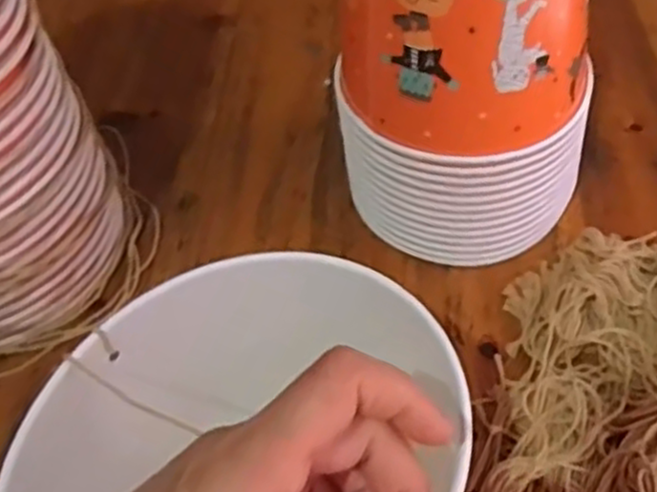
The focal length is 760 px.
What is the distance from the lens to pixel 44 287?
0.491 metres

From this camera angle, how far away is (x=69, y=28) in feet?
2.308

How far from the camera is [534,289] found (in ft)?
1.536

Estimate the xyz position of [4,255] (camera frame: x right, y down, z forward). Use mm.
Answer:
(-171, 1, 461)

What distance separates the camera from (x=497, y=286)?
1.578ft

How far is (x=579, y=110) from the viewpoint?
439mm

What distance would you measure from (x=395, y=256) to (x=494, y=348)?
94 millimetres

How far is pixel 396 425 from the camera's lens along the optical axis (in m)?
0.256

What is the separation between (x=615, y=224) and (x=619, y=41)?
0.693 feet

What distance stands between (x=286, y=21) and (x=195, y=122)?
0.133 meters

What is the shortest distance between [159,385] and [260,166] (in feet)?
0.818

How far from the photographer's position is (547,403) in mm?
407

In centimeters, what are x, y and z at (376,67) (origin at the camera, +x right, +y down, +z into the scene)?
(2.7, -9.8, 40.6)

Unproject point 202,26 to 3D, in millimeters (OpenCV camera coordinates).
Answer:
(-109, -198, 689)

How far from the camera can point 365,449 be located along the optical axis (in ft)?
0.850

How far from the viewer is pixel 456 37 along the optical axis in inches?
14.40

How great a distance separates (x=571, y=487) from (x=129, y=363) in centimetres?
21.2

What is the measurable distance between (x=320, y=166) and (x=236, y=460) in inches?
13.98
